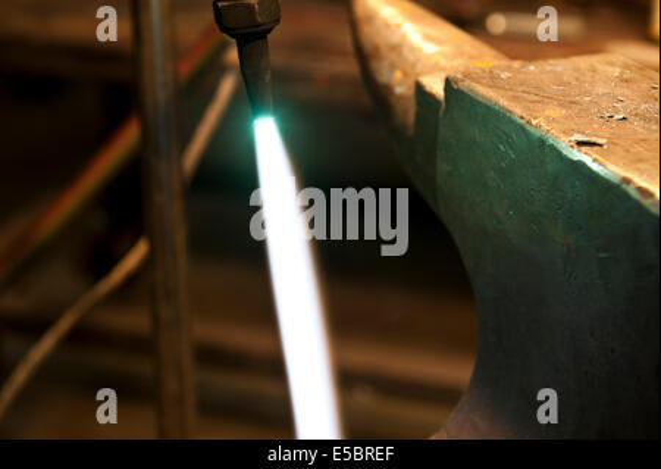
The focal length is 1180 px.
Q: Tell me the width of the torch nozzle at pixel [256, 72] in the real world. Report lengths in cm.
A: 1.2
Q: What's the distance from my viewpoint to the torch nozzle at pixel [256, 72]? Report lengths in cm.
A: 51.4
